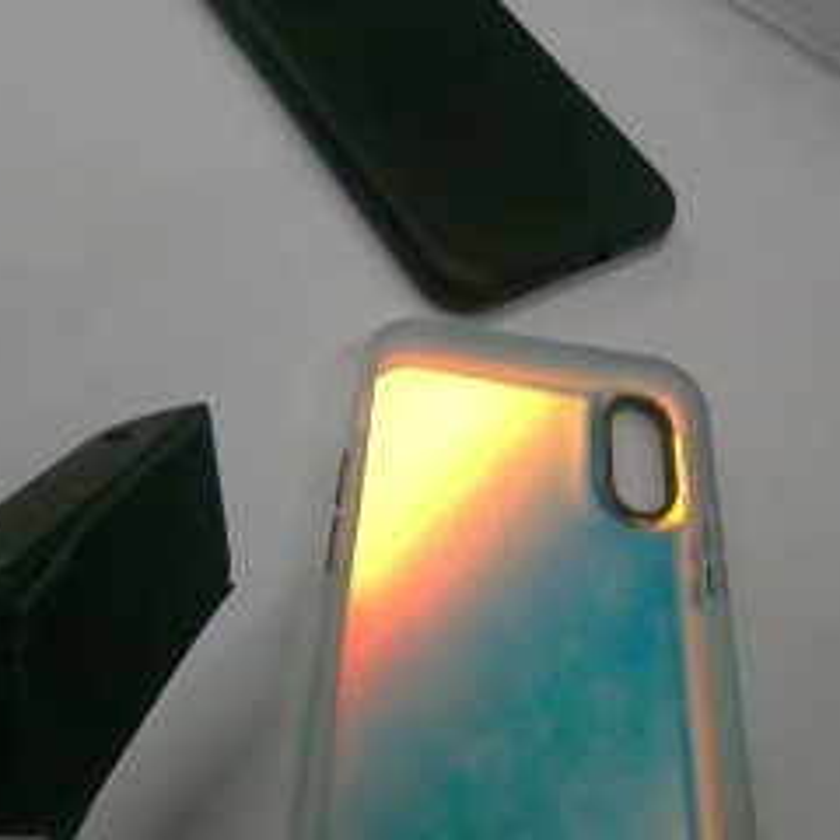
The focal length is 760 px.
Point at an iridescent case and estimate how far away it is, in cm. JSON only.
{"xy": [526, 715], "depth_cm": 13.4}
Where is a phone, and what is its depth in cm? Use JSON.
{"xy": [505, 187], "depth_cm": 18.5}
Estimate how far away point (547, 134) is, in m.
0.20
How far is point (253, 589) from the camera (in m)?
0.13
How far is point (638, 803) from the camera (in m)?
0.13
